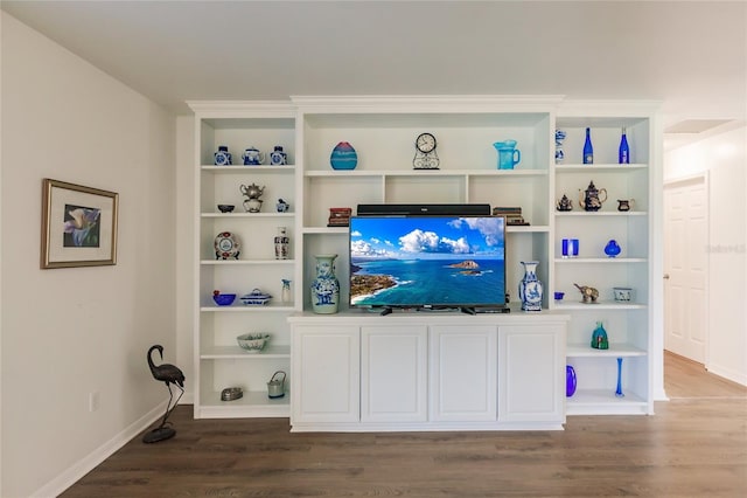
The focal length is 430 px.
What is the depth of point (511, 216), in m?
3.29
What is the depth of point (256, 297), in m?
3.38
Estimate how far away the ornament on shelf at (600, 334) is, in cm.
338.3
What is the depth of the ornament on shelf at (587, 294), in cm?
342.4
